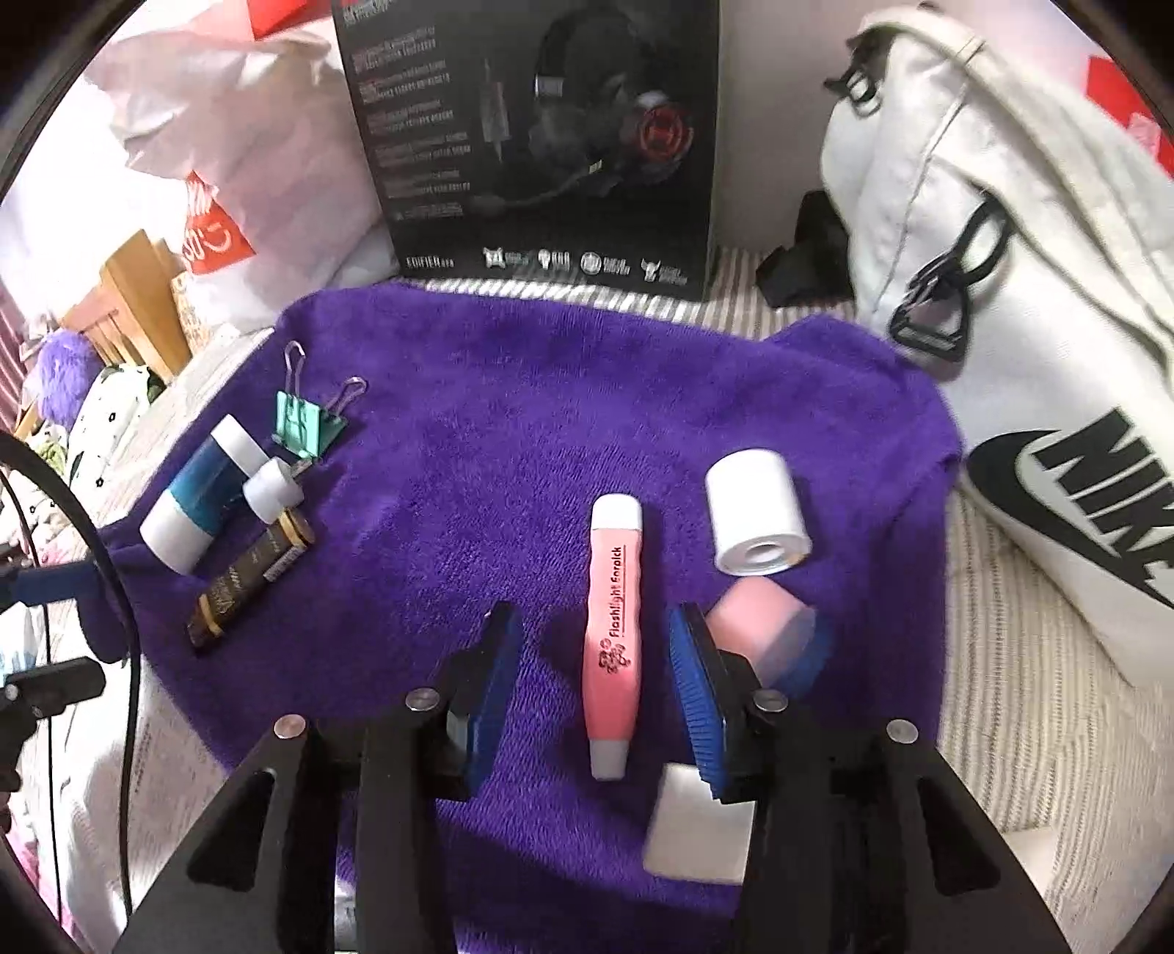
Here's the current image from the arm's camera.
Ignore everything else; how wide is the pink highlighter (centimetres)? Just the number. 1.5
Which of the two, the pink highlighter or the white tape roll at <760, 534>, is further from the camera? pink highlighter
